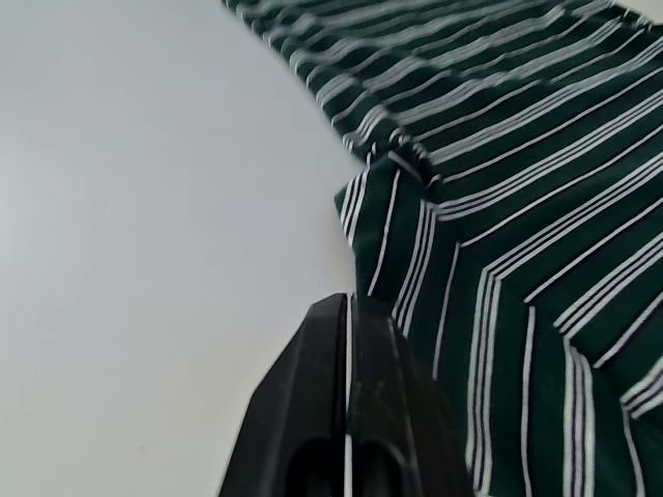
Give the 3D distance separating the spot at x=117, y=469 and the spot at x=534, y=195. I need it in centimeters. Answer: 22.8 centimeters
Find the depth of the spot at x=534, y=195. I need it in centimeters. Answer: 17.5 centimeters
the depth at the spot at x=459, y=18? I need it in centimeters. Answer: 25.7 centimeters
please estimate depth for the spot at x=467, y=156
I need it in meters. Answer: 0.185 meters
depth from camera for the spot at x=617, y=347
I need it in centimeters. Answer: 13.8 centimeters
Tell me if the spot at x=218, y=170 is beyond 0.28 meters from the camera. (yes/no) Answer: no
